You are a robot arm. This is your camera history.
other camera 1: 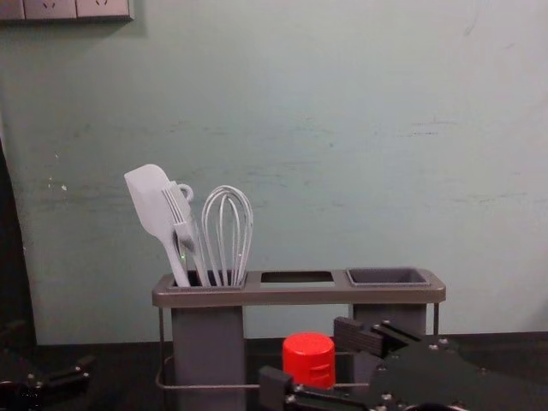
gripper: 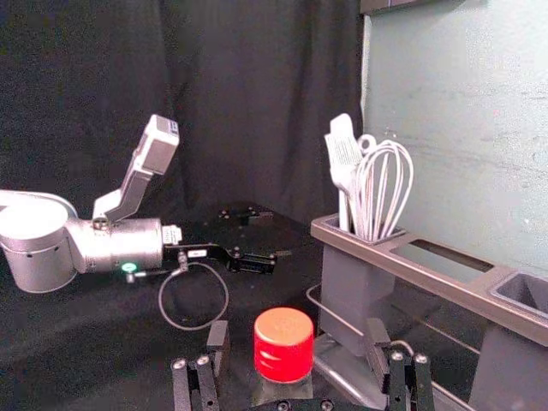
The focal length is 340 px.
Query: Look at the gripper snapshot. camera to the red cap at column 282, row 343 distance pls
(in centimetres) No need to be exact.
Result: about 15 centimetres
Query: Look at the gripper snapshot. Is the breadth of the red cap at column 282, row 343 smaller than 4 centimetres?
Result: yep
